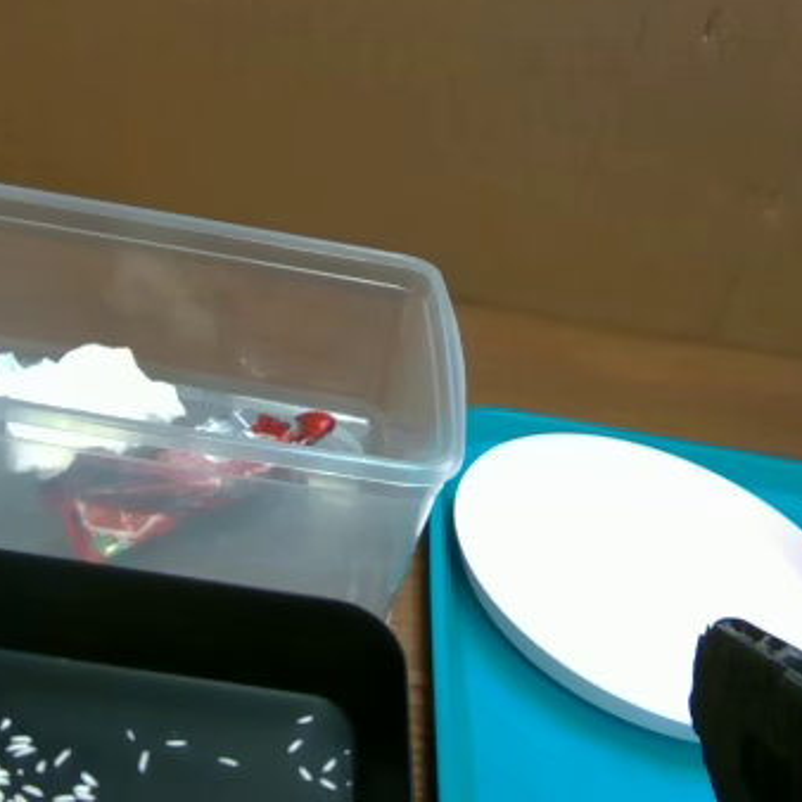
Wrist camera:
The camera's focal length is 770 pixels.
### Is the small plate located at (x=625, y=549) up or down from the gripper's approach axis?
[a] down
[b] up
[a]

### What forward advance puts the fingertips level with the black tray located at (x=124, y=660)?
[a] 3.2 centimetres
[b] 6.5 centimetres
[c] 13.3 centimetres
[c]

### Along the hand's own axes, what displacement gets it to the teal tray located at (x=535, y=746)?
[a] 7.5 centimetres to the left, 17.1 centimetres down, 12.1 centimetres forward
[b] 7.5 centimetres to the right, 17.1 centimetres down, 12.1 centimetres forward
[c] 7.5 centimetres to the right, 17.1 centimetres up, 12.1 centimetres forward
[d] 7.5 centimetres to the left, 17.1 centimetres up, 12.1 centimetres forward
[b]

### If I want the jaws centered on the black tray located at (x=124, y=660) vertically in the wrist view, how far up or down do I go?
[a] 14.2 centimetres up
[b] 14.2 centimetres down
[b]

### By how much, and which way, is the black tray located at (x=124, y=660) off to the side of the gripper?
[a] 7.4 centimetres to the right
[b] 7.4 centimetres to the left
[b]

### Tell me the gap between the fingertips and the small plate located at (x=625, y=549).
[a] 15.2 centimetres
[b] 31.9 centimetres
[b]

